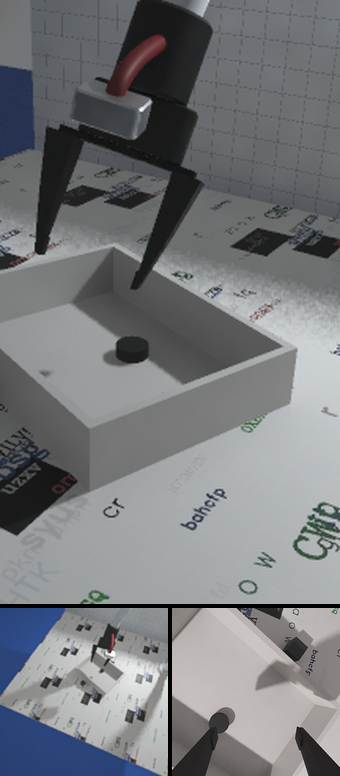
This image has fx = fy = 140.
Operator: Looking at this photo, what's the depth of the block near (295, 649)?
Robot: Approx. 20.8 cm.
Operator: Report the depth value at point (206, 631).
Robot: Approx. 19.9 cm.
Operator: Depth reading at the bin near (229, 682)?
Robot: Approx. 21.0 cm.
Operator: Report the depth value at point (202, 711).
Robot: Approx. 20.3 cm.
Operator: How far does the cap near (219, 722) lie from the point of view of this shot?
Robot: Approx. 19.8 cm.
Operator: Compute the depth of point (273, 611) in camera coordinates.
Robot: Approx. 22.3 cm.
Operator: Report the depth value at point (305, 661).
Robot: Approx. 24.1 cm.
